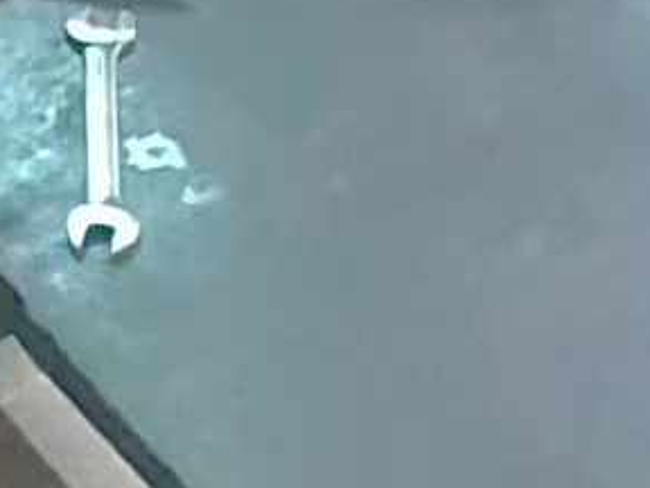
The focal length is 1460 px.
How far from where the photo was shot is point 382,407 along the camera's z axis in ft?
1.704

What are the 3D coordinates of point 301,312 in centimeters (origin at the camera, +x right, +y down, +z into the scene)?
(-0.9, 2.6, 55.2)

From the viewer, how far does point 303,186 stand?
1.948ft

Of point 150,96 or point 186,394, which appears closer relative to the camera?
point 186,394

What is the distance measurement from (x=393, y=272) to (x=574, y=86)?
0.142m

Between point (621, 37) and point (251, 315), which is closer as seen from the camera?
point (251, 315)

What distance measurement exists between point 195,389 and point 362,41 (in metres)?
0.199

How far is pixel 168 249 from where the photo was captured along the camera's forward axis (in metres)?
0.573

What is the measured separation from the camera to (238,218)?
1.917 ft

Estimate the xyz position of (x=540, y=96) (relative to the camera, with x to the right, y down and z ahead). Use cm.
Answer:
(9.4, -6.4, 63.5)

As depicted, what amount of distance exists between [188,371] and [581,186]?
18.2cm

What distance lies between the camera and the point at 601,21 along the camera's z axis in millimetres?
685

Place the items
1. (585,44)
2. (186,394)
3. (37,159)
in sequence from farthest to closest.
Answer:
(585,44) → (37,159) → (186,394)

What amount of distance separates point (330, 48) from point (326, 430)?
203 mm

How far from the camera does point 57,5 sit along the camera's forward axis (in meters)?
0.672

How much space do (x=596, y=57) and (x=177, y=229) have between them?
216 millimetres

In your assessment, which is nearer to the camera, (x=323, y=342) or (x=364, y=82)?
(x=323, y=342)

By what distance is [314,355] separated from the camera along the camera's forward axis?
21.16 inches

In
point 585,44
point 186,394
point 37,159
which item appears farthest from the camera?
point 585,44

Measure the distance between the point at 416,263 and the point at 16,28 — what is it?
0.224 m

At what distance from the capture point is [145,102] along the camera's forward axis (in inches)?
24.64

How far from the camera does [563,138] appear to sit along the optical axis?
618mm

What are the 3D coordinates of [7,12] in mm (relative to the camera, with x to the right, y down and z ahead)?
(-146, -106, 666)
